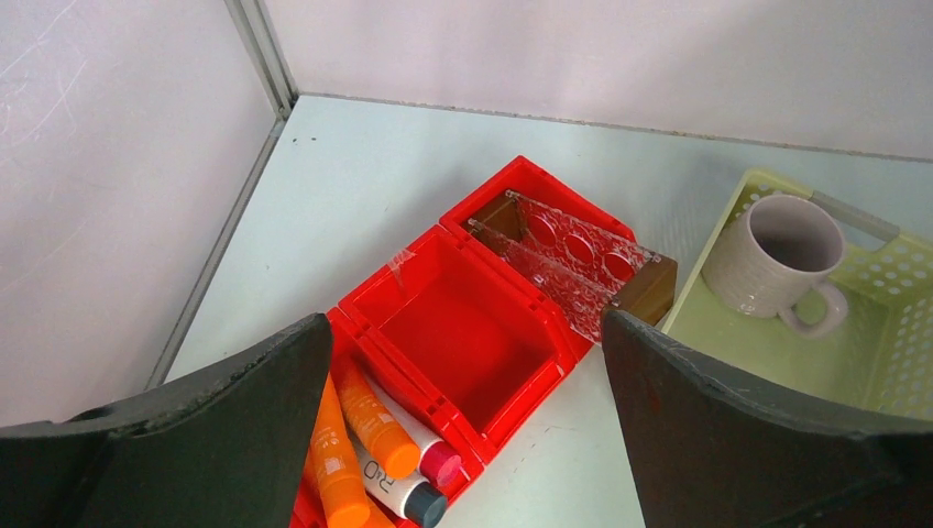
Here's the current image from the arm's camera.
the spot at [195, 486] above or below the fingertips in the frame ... below
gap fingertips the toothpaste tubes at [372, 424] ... 9.4 in
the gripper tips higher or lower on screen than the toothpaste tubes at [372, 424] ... higher
